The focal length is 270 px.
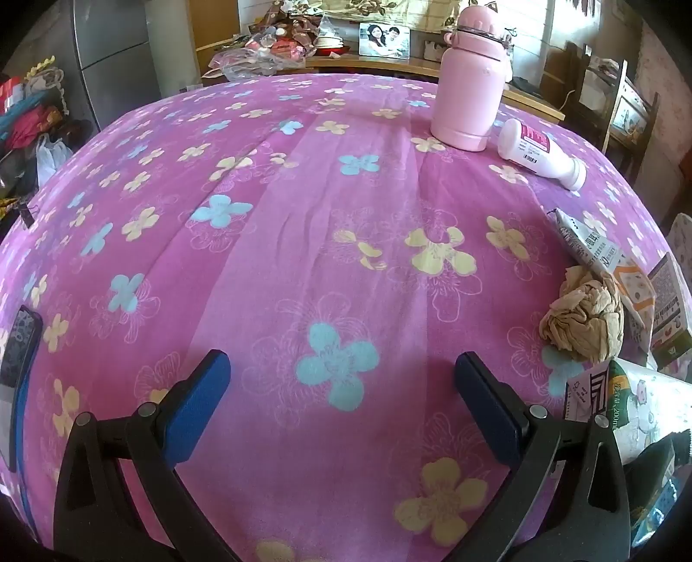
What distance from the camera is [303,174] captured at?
0.20 m

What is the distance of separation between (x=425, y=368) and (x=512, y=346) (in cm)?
5.1

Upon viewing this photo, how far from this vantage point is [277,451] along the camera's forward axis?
0.09 meters

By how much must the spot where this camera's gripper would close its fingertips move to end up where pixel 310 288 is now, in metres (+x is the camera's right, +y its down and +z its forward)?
(-0.016, -0.032, 0.006)

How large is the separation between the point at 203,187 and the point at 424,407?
8.80 inches

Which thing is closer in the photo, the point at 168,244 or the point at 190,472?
the point at 190,472

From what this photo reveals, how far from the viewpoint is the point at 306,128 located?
25.5 centimetres

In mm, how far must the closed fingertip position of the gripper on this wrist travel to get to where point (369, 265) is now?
49

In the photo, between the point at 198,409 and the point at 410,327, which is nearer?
the point at 198,409

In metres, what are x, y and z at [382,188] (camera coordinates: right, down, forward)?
(0.029, -0.070, 0.187)

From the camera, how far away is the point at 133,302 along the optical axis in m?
0.13

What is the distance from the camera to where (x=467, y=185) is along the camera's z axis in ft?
0.64

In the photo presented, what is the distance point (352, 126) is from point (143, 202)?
0.23 metres

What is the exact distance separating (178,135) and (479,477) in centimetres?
45.9

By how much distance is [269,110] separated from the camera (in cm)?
30.5

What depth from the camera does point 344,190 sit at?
18.5 cm

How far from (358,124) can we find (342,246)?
192 millimetres

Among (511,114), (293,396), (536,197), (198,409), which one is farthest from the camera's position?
(511,114)

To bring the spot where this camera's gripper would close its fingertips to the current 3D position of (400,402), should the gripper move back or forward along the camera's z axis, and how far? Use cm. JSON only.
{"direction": "back", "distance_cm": 2.8}

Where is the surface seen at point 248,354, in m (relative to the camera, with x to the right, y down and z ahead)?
(-0.043, 0.033, 0.114)

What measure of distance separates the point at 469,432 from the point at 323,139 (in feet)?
0.86

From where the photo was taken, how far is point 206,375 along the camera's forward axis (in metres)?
0.09

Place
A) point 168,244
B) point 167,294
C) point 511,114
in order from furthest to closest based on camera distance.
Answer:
point 511,114
point 168,244
point 167,294

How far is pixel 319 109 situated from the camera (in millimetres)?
298

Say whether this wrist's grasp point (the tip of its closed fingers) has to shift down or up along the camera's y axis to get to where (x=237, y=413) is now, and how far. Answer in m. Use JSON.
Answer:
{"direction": "down", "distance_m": 0.022}

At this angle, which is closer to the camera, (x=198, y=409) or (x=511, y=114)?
(x=198, y=409)

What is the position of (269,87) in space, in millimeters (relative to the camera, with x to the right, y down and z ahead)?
(-140, -374, 399)
